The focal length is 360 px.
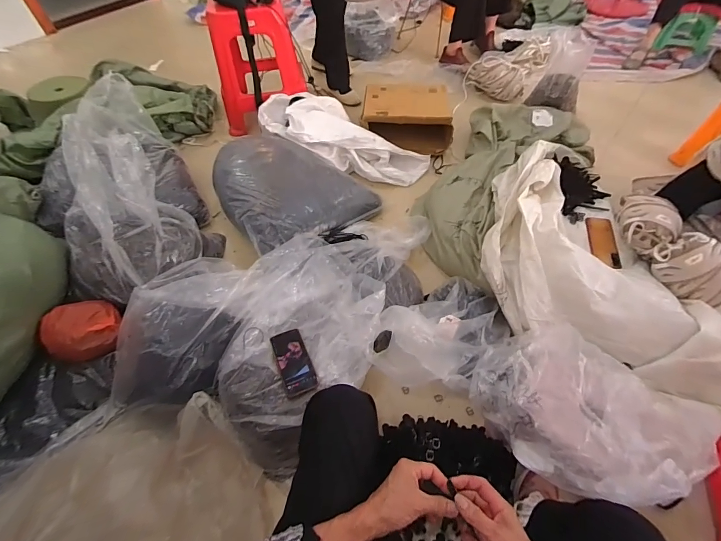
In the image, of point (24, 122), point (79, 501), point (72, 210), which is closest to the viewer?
point (79, 501)

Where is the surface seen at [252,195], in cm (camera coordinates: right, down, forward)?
(-35.8, -24.7, 118.2)

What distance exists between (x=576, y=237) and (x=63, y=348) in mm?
1413

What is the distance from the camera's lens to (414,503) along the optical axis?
0.45m

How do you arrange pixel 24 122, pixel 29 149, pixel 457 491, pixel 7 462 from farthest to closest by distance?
1. pixel 24 122
2. pixel 29 149
3. pixel 7 462
4. pixel 457 491

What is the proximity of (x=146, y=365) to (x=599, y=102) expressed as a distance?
2.34m

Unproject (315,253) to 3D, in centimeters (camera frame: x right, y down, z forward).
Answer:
(-13.3, -5.0, 106.8)

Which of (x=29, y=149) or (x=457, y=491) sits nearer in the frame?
(x=457, y=491)

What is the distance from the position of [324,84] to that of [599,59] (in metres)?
1.55

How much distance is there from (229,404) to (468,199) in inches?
35.20

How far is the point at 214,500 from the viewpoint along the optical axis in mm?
750

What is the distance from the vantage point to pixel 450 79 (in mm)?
2087

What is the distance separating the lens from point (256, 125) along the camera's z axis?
171.0 cm

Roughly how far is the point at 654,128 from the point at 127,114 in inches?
91.35

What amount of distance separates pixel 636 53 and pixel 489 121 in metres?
1.39

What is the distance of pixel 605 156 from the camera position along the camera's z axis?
160.5cm

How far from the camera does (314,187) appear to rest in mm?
1236

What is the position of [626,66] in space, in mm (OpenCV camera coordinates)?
(1538, -1180, 2073)

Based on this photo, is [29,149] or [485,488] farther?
[29,149]

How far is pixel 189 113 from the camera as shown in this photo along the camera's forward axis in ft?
5.46

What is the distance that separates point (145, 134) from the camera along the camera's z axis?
4.384ft

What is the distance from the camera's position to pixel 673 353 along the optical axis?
875 mm

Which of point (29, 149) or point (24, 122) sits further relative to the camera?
point (24, 122)
